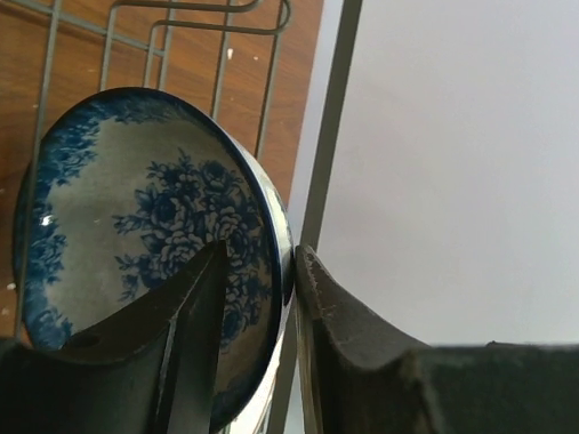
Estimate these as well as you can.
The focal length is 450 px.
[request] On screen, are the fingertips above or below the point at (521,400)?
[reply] above
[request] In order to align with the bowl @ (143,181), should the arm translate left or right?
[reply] left
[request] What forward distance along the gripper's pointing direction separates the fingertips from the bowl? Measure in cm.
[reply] about 3.0 cm
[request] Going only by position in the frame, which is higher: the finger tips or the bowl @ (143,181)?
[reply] the bowl @ (143,181)
